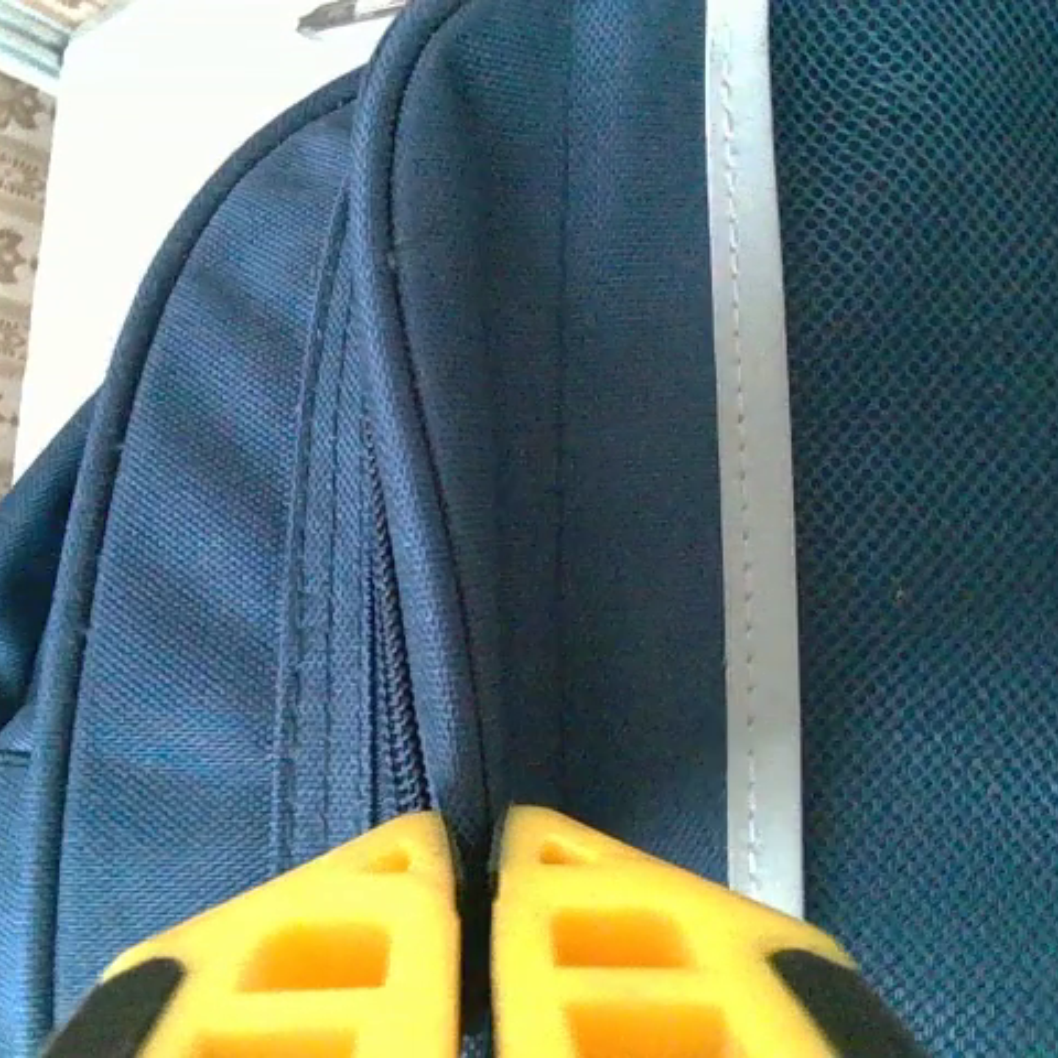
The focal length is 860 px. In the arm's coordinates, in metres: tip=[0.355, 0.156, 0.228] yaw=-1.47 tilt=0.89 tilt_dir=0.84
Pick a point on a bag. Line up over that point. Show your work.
Bag: pixel (408, 519)
Going straight down, the gripper lands at: (616, 818)
Gap right in the image ≈ -0.001 m
Gap up in the image ≈ 0.036 m
Image right, in the arm's axes = (cos(yaw), sin(yaw)) = (cos(-1.47), sin(-1.47)) = (0.101, -0.995)
Image up, in the arm's axes = (-sin(yaw), cos(yaw)) = (0.995, 0.101)
Move = gap right · image right + gap up · image up = -0.001 · (0.101, -0.995) + 0.036 · (0.995, 0.101) = (0.036, 0.005) m
New position = tip + move = (0.355, 0.156) + (0.036, 0.005) = (0.391, 0.161) m
Length of the move = √(0.036² + 0.005²) = 0.036 m
Lined up before the move (within 0.02 m)? 0.036 ≥ 0.02, so no
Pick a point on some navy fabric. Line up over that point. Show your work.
Navy fabric: pixel (968, 148)
Going straight down, the gripper lands at: (616, 818)
Gap right in the image ≈ 0.049 m
Gap up in the image ≈ 0.087 m
Image right, in the arm's axes = (cos(yaw), sin(yaw)) = (cos(-1.47), sin(-1.47)) = (0.101, -0.995)
Image up, in the arm's axes = (-sin(yaw), cos(yaw)) = (0.995, 0.101)
Move = gap right · image right + gap up · image up = 0.049 · (0.101, -0.995) + 0.087 · (0.995, 0.101) = (0.092, -0.040) m
New position = tip + move = (0.355, 0.156) + (0.092, -0.040) = (0.447, 0.116) m
Length of the move = √(0.092² + (-0.040)²) = 0.100 m
Lined up before the move (within 0.02 m)? 0.100 ≥ 0.02, so no
